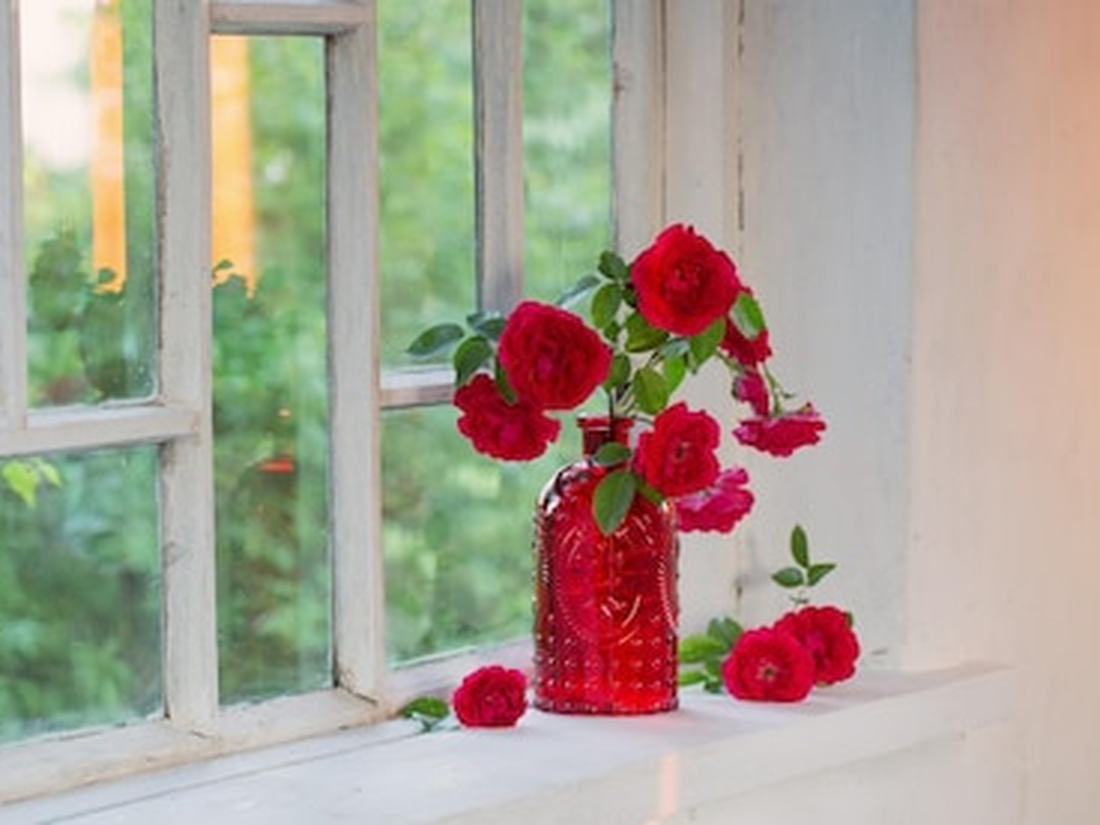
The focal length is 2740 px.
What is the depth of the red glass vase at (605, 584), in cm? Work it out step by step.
Edge pixels: (605, 416), (605, 715)
Real size ≈ 26.6 cm
Size in the image = 715 - 416 = 299 px
Depth = focal length * real size / size in the image = 2740 * 26.6 / 299 = 243.8 cm
